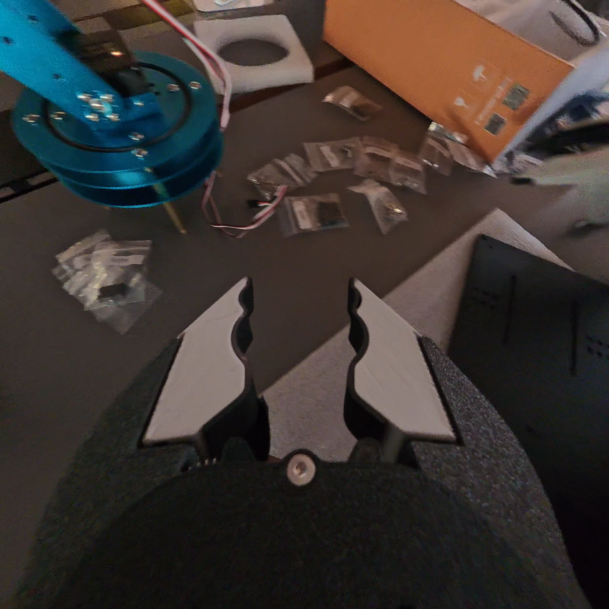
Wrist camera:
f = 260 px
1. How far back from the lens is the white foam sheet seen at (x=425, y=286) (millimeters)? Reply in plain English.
The camera depth at the white foam sheet seen at (x=425, y=286) is 218 millimetres.
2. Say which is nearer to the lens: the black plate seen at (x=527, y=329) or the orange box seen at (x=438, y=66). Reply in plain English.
Between the black plate seen at (x=527, y=329) and the orange box seen at (x=438, y=66), the one that comes first in depth is the black plate.
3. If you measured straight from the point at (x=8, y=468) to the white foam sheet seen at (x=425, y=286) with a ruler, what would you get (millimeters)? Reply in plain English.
The real-world distance between the point at (x=8, y=468) and the white foam sheet seen at (x=425, y=286) is approximately 309 millimetres.
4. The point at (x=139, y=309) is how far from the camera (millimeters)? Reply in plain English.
Measured from the camera, the point at (x=139, y=309) is 191 millimetres away.
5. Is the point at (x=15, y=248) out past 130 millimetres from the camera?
yes
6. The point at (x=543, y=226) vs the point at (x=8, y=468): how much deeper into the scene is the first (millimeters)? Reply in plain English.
The front-to-back separation from the point at (x=8, y=468) back to the point at (x=543, y=226) is 102 millimetres.
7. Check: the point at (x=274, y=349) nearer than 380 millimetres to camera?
yes
